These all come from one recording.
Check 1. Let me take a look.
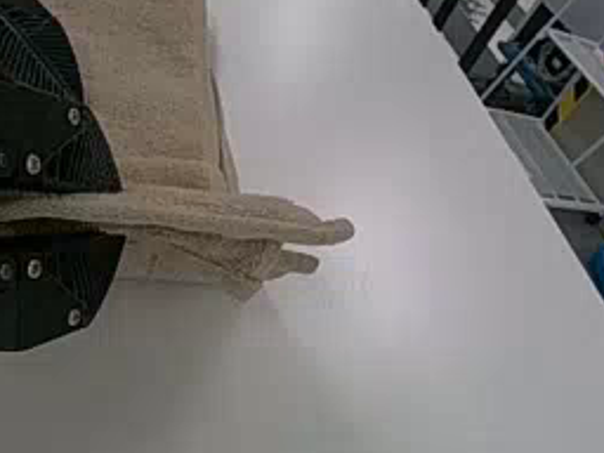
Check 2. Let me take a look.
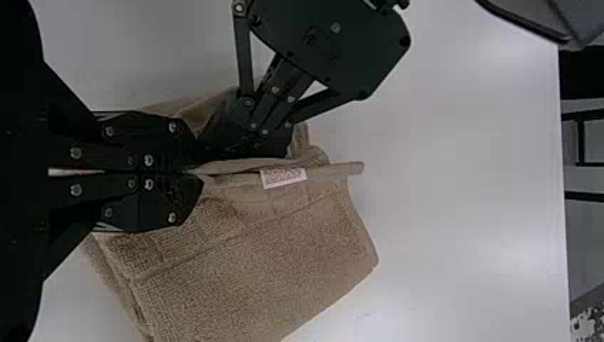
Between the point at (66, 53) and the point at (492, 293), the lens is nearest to the point at (66, 53).
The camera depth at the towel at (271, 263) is 237 mm.
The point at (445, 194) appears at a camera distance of 391 mm.
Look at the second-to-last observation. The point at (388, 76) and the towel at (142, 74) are 260 mm apart.
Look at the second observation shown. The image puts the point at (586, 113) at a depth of 1158 mm.
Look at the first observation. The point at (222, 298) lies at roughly 288 mm from the camera.
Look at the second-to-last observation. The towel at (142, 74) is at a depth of 350 mm.
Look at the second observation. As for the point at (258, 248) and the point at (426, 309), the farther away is the point at (426, 309).
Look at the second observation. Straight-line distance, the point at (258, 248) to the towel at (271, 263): 16 mm.
